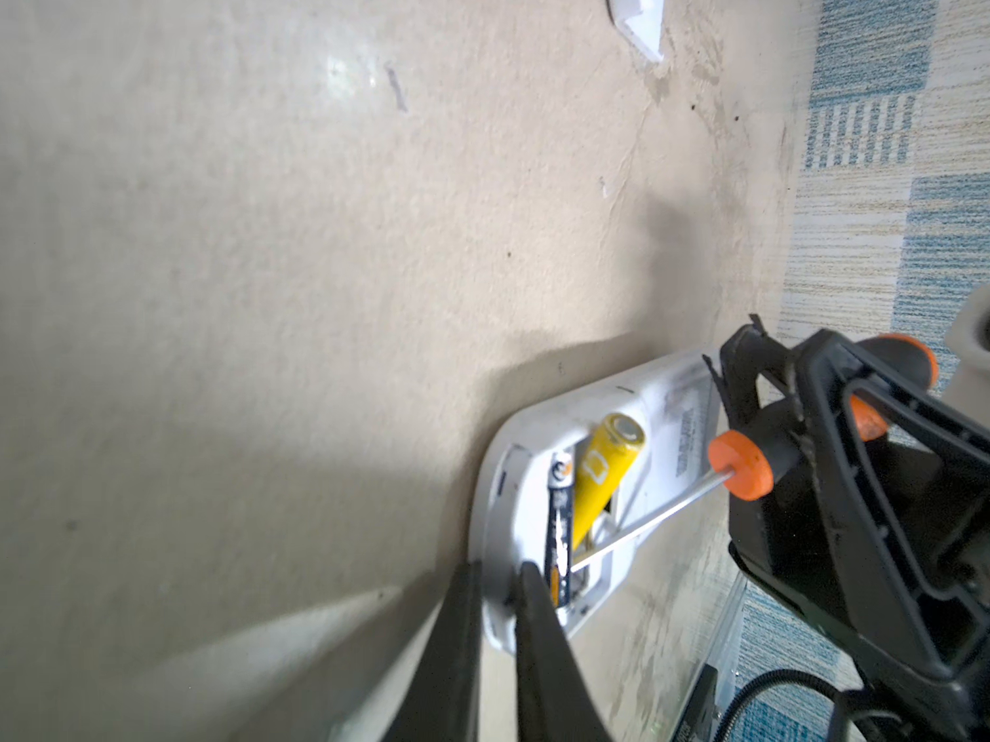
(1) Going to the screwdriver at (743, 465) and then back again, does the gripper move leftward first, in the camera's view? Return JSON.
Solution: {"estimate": "no"}
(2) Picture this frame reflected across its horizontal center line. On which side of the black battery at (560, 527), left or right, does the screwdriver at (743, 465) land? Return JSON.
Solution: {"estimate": "right"}
